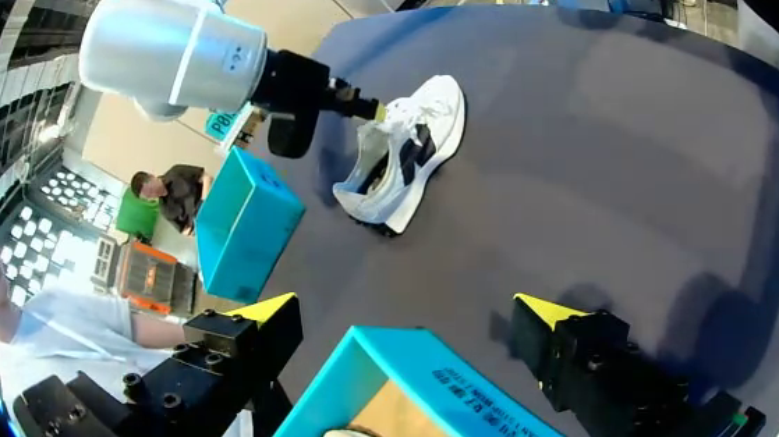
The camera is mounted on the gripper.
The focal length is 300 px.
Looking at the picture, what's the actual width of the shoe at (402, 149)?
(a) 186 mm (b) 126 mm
b
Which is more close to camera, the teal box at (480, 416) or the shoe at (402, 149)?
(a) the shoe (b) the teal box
b
